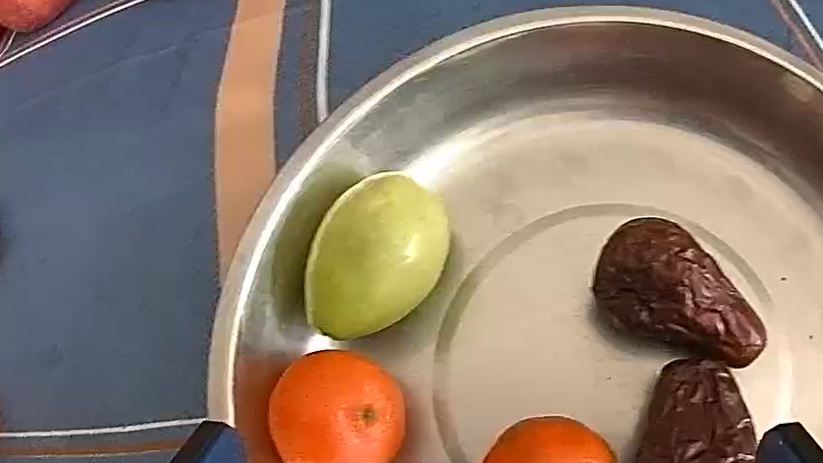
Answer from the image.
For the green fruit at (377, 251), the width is 3.7 centimeters.
